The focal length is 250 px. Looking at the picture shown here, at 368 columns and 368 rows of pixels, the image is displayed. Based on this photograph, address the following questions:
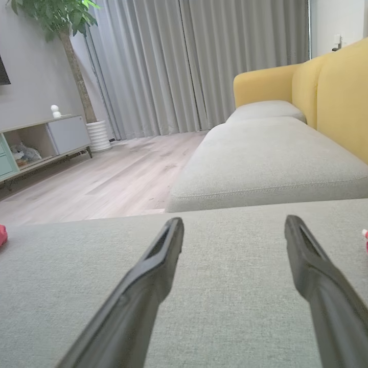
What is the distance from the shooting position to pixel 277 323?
0.190 metres

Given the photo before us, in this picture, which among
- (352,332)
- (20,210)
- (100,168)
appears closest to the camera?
(352,332)

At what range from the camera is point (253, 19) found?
3184 millimetres

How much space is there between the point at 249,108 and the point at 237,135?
1.285 m

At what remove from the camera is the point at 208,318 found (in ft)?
0.700

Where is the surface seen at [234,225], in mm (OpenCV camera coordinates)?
(75, 62, 363)

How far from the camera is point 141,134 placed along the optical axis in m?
4.158

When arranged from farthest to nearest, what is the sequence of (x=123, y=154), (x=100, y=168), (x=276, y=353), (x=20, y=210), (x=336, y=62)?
(x=123, y=154) > (x=100, y=168) > (x=20, y=210) > (x=336, y=62) > (x=276, y=353)

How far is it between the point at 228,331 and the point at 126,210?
4.482 feet

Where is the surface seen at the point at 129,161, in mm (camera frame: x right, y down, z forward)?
(-535, -216, 2682)

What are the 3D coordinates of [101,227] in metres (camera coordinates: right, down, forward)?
(-0.142, 0.078, 0.470)

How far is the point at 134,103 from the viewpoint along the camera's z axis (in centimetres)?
400.8

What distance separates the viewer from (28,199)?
209.0cm

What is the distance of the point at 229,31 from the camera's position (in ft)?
10.850

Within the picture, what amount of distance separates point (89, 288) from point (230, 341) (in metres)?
0.180

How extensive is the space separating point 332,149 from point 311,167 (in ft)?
0.538

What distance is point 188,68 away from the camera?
11.873 feet

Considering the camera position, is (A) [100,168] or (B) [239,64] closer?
(A) [100,168]

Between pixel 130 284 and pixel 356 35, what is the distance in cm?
207.9

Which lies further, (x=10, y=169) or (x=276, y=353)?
(x=10, y=169)

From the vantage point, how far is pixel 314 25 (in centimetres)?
271.3

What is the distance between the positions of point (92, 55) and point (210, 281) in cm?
425.8

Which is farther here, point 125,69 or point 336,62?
point 125,69
